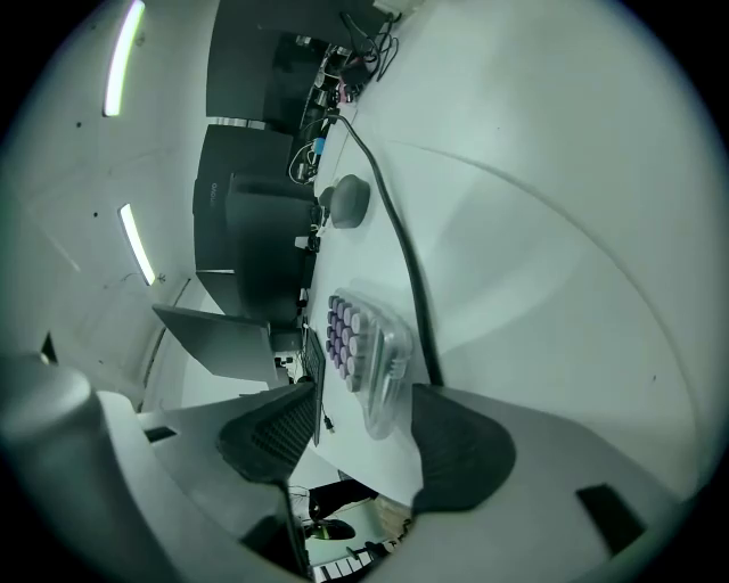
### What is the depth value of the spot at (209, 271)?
0.523 m.

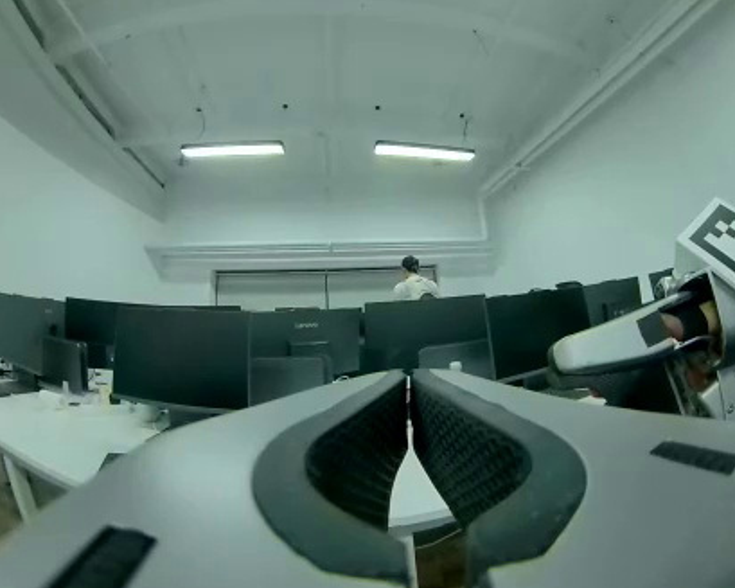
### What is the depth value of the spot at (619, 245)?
1.860 m.

